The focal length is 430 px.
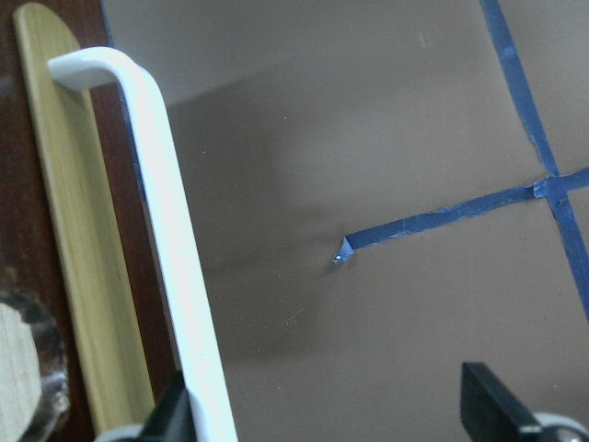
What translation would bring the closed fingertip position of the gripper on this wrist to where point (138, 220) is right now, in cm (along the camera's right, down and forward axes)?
(-7.7, -5.9, 1.5)

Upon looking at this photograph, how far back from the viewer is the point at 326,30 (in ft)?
0.86

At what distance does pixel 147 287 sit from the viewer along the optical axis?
6.66 inches

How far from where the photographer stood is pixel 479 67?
0.793 ft

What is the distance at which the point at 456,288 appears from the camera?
24.4 cm

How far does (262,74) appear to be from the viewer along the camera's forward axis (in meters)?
0.27

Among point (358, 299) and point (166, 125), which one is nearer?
point (166, 125)

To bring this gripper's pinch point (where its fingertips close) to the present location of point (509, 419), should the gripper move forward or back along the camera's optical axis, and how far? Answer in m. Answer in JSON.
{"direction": "back", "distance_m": 0.048}

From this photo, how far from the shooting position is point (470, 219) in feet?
0.80

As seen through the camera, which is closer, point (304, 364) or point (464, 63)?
point (464, 63)

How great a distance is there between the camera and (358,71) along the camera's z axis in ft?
0.85

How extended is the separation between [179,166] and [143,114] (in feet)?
0.50

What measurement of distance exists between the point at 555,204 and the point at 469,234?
4.7cm

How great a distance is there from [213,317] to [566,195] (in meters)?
0.22

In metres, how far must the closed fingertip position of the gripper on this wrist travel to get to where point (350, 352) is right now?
0.10

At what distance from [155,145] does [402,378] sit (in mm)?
197

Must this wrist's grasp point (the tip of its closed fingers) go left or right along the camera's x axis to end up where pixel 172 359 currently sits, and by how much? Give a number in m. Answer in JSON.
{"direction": "left", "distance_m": 0.062}

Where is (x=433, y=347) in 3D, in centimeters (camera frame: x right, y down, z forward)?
(7.7, 7.5, 24.7)

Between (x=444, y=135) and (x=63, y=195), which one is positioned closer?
(x=63, y=195)

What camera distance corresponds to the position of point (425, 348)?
248 mm

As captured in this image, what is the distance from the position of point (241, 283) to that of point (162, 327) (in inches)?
4.22

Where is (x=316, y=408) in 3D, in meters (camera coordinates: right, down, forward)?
(0.010, 0.118, 0.264)

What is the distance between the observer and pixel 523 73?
236mm

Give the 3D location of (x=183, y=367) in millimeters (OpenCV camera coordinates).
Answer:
(-35, 44, 126)

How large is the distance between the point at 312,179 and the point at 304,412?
0.15 m
